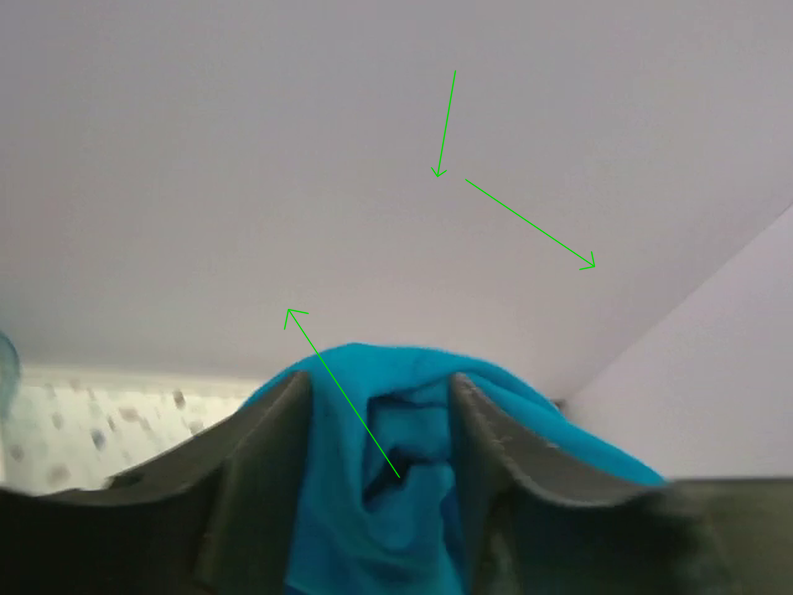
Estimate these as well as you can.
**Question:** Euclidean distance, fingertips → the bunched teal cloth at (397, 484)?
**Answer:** 3.1 cm.

